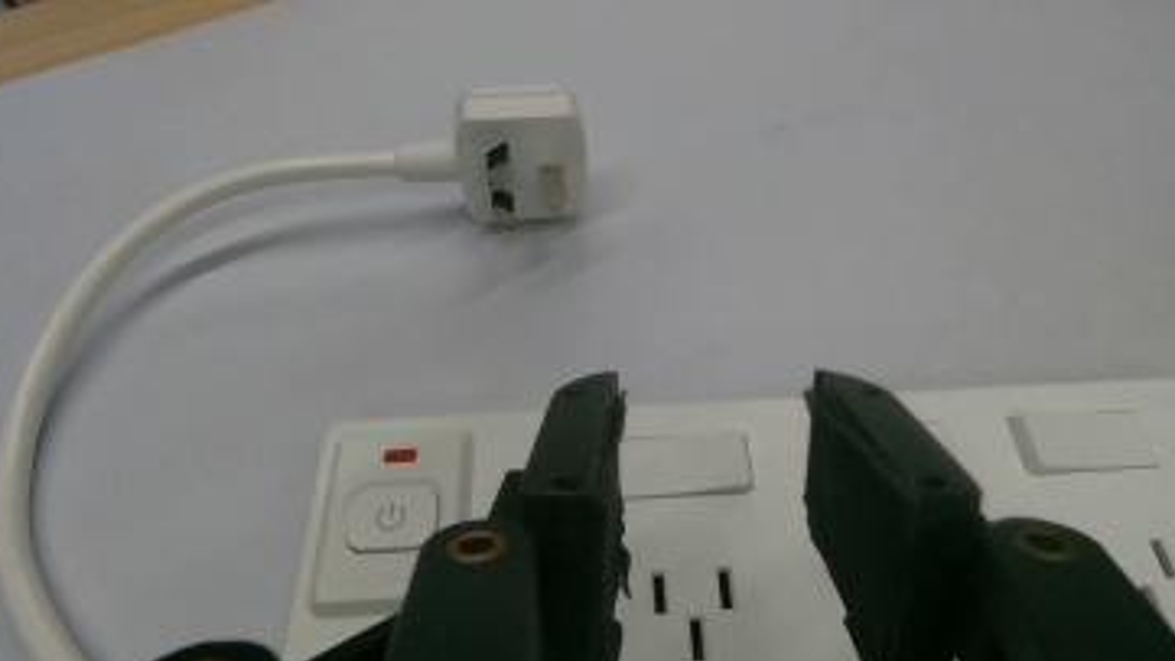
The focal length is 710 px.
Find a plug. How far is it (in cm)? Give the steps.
Pixel: (519, 125)
Endpoints: (520, 86), (520, 219)
Apparent size = 219 - 86 = 133 px
Actual size ≈ 3.7 cm
Depth = focal length · actual size / apparent size = 710 · 3.7 / 133 = 19.8 cm
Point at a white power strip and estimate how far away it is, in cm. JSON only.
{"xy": [1160, 464], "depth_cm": 15.2}
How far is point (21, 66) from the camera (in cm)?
26.8
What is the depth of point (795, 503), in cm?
14.6
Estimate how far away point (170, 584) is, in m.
0.161
